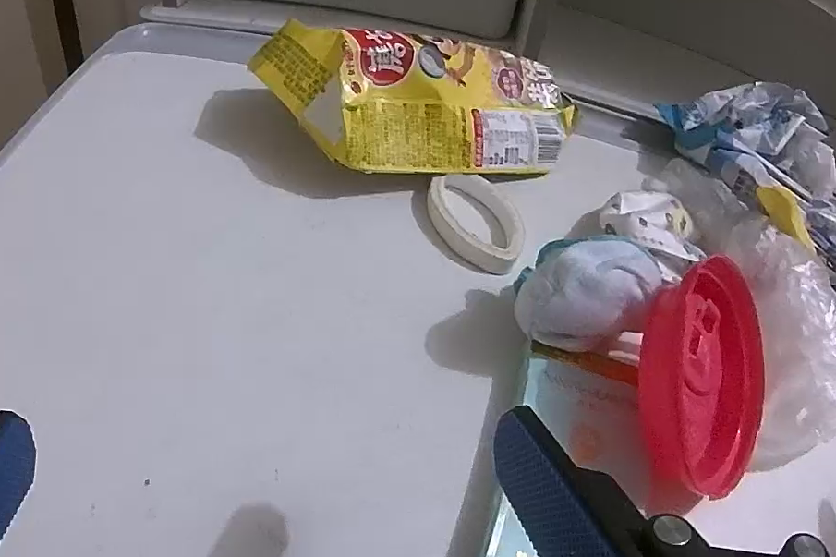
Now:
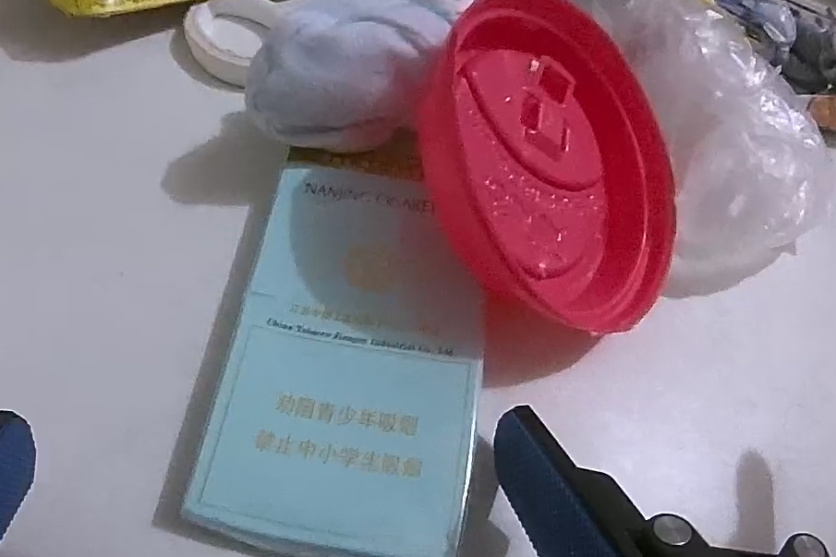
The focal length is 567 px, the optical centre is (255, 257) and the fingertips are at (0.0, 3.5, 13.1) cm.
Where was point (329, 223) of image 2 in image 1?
[559, 406]
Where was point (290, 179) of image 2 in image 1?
[535, 368]
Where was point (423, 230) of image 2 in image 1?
[619, 420]
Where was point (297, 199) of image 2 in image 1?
[540, 385]
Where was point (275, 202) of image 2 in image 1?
[527, 386]
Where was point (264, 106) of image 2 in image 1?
[539, 317]
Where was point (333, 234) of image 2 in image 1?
[562, 415]
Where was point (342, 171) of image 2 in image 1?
[566, 365]
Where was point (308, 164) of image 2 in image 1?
[545, 357]
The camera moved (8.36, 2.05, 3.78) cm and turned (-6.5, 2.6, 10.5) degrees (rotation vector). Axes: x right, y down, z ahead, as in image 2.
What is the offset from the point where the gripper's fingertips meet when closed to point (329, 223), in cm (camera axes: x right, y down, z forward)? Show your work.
Match in image 1: (559, 406)
Lens distortion: too large to triangulate
Depth ≈ 13.9 cm
Right of the camera = (x − centre x) × depth / focal length = (329 − 255) × 13.9 / 567 = 1.8 cm
Down from the camera = (y − centre y) × depth / focal length = (223 − 257) × 13.9 / 567 = -0.8 cm
Offset = (right, down, depth) − fingertips = (1.8, -0.8, 13.9) − (0.0, 3.5, 13.1) = (1.8, -4.3, 0.8) cm
Between the fingers? no
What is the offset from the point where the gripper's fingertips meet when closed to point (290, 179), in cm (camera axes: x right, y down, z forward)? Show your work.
Match in image 1: (535, 368)
Lens distortion: too large to triangulate
Depth ≈ 14.6 cm
Right of the camera = (x − centre x) × depth / focal length = (290 − 255) × 14.6 / 567 = 0.9 cm
Down from the camera = (y − centre y) × depth / focal length = (179 − 257) × 14.6 / 567 = -2.0 cm
Offset = (right, down, depth) − fingertips = (0.9, -2.0, 14.6) − (0.0, 3.5, 13.1) = (0.9, -5.5, 1.5) cm
Between the fingers? no
